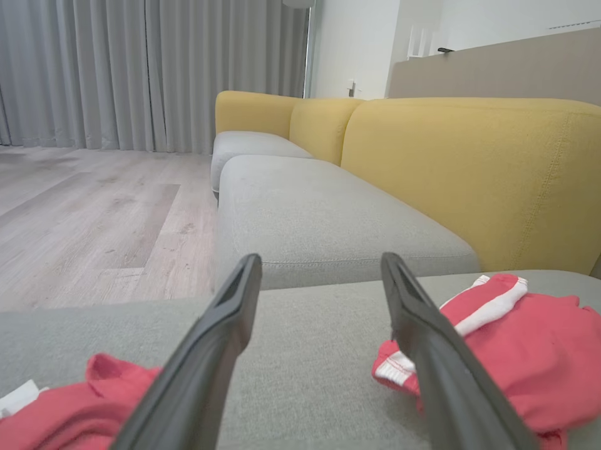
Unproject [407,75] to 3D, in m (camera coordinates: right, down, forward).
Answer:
(0.557, -0.781, 1.583)

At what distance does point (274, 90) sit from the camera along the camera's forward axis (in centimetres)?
334.9

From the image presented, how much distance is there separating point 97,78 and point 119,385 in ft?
11.675

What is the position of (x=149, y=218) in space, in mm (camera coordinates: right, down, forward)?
(-740, -31, 1553)

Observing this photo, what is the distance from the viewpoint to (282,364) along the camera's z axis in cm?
25.8

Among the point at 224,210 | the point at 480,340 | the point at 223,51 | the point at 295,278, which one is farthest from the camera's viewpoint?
the point at 223,51

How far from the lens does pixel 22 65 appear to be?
273.9 cm

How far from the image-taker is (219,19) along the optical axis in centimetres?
302.0

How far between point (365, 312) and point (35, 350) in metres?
0.310

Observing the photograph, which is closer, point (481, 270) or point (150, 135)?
point (481, 270)

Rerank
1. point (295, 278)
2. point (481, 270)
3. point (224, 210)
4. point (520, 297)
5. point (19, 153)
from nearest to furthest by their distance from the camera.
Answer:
point (520, 297) < point (295, 278) < point (481, 270) < point (224, 210) < point (19, 153)

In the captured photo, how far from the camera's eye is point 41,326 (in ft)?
0.940

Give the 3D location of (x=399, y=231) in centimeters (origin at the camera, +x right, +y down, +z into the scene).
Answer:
(21.8, 1.5, 66.2)

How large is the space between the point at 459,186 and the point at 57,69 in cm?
356.1

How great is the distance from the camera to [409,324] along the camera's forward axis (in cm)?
7.9

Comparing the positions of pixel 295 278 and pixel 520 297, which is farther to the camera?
pixel 295 278

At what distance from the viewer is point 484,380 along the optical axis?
0.197 ft

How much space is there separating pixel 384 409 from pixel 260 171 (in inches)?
37.94

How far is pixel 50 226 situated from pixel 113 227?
0.259m

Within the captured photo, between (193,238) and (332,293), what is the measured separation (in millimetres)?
1104

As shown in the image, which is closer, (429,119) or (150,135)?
(429,119)

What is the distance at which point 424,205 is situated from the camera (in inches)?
36.23

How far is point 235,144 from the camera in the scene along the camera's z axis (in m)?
1.795
